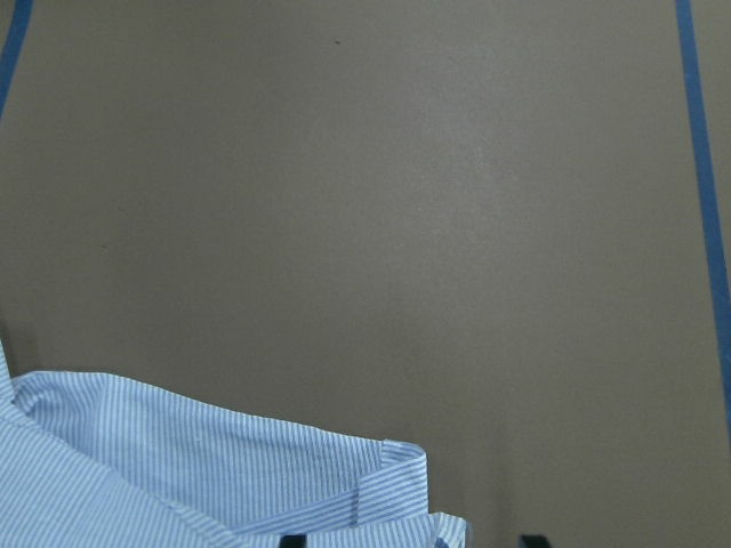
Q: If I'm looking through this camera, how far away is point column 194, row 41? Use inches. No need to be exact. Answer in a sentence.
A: Its depth is about 12 inches.
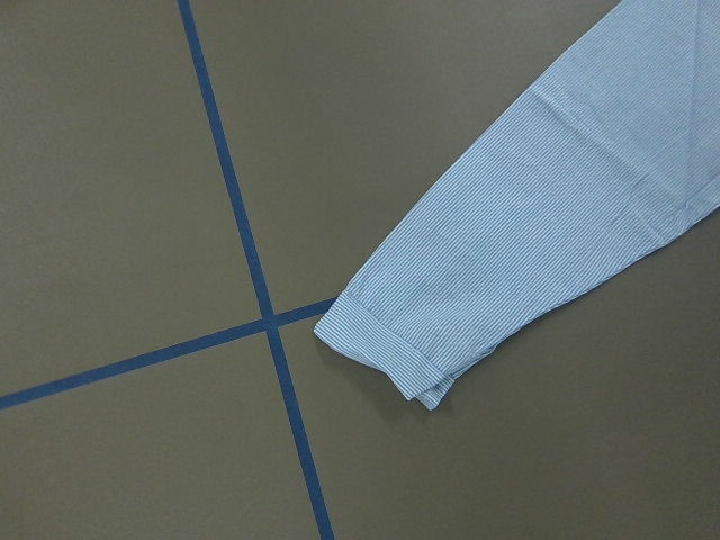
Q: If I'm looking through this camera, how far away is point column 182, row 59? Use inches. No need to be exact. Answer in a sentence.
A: Its depth is about 19 inches.
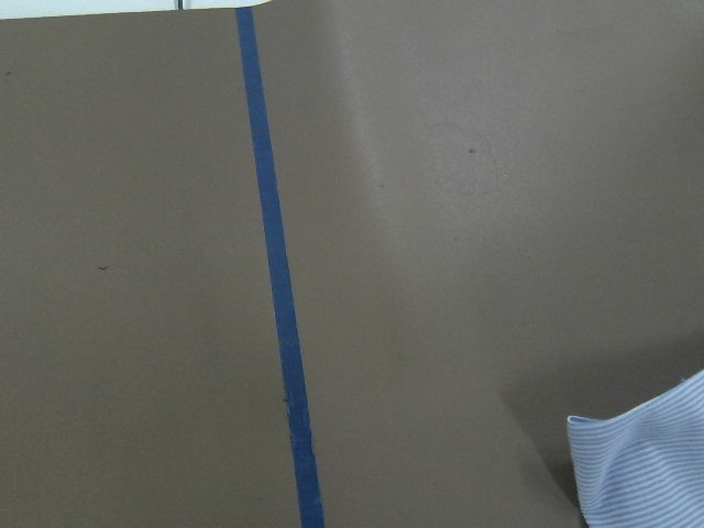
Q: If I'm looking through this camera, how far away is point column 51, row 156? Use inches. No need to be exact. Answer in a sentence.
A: Its depth is about 11 inches.
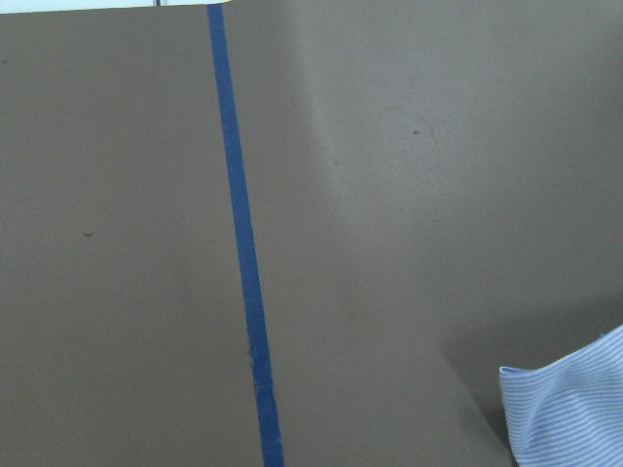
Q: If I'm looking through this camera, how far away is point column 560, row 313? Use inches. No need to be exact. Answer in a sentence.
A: Its depth is about 11 inches.
